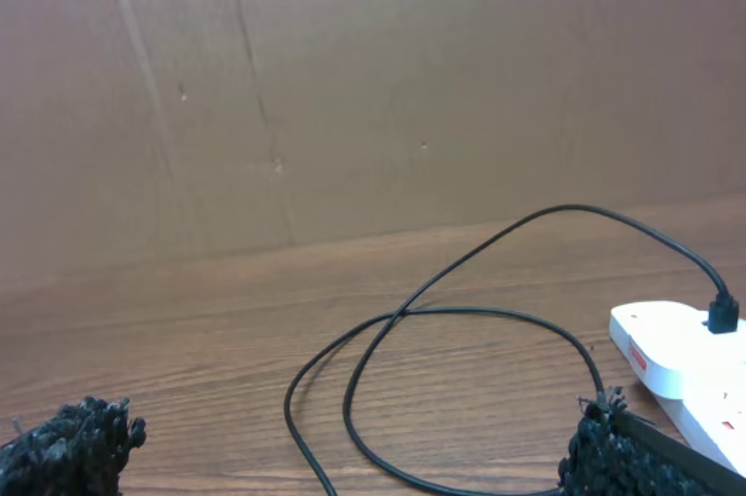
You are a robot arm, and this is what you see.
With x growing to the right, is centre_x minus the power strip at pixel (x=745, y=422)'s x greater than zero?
no
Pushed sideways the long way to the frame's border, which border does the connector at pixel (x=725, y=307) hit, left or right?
left
